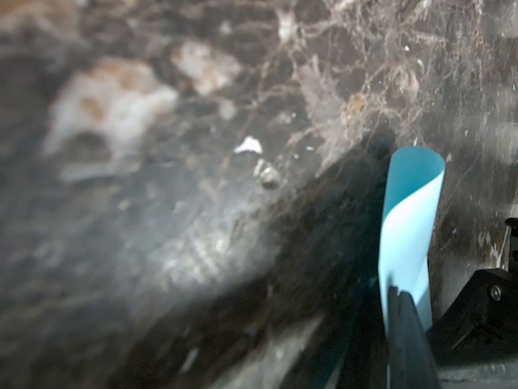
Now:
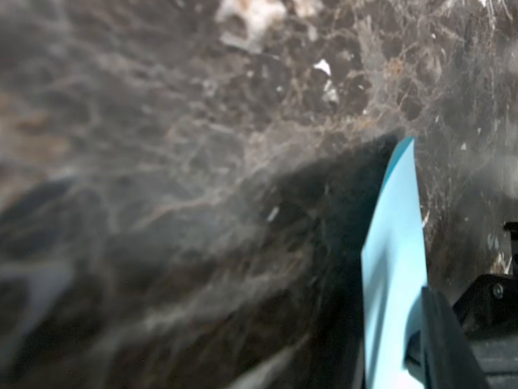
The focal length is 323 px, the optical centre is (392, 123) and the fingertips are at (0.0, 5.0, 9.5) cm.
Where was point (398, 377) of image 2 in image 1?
out of view
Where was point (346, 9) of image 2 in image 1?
[278, 59]
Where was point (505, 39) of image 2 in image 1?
[494, 21]
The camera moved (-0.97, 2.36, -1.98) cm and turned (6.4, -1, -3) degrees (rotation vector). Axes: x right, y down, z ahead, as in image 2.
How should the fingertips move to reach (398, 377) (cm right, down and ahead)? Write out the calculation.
Match in image 1: out of view, so can't triangulate
Estimated depth ≈ 8.9 cm
Right of the camera ≈ 0.2 cm
Down from the camera ≈ 6.6 cm
Offset = (right, down, depth) - fingertips = (0.2, 6.6, 8.9) - (0.0, 5.0, 9.5) = (0.2, 1.6, -0.6) cm
Would closing now pinch that exact spot? maybe
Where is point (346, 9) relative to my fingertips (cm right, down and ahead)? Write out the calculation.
Match in image 1: (278, 59)
Lens distortion: small
Corrected for the turn = (278, 59) rotated by (-6.4, 1, 3) degrees = (289, 91)
Parallax in y = 91 - 9 = 82 px
Pixels from centre = 91 - 123 = -32 px
Depth = (focal length × move down - pixels from centre × move ahead) / parallax = (323 × 2.36 - (-32) × (-1.98)) / 82 = (762.28 - 63.36) / 82 = 698.92 / 82 = 8.5 cm
Right of the camera ≈ -1.2 cm
Down from the camera ≈ -2.8 cm
Offset = (right, down, depth) - fingertips = (-1.2, -2.8, 8.5) - (0.0, 5.0, 9.5) = (-1.2, -7.8, -1.0) cm
Would closing now pinch that exact spot? no
